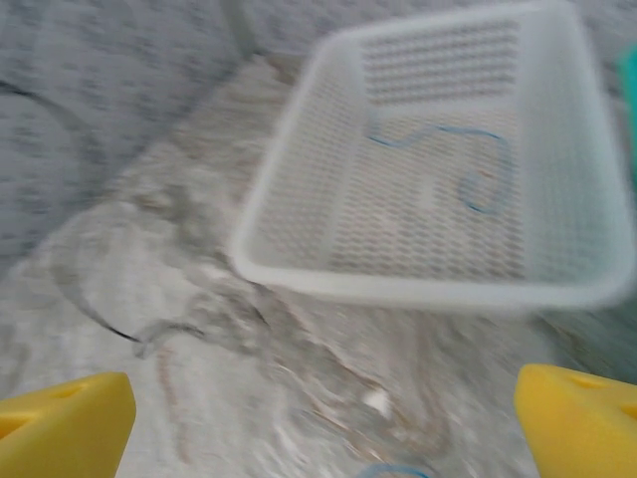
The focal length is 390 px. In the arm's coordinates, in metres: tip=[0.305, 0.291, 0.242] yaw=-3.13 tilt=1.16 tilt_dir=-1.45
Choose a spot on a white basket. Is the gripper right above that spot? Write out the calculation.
White basket: pixel (496, 209)
Spot straight below the gripper: below the picture
Gap right in the picture ≈ 0.118 m
Gap up in the picture ≈ 0.226 m
Picture right, in the arm's axes = (cos(yaw), sin(yaw)) = (cos(-3.13), sin(-3.13)) = (-1.000, -0.012)
Picture up, in the arm's axes = (-sin(yaw), cos(yaw)) = (0.012, -1.000)
Move = gap right * picture right + gap up * picture up = 0.118 * (-1.000, -0.012) + 0.226 * (0.012, -1.000) = (-0.115, -0.227) m
Target = tip + move = (0.305, 0.291) + (-0.115, -0.227) = (0.190, 0.064) m
Distance to move = sqrt((-0.115)^2 + (-0.227)^2) = 0.254 m
Lined up (within 0.02 m)? 0.254 >= 0.02, so no
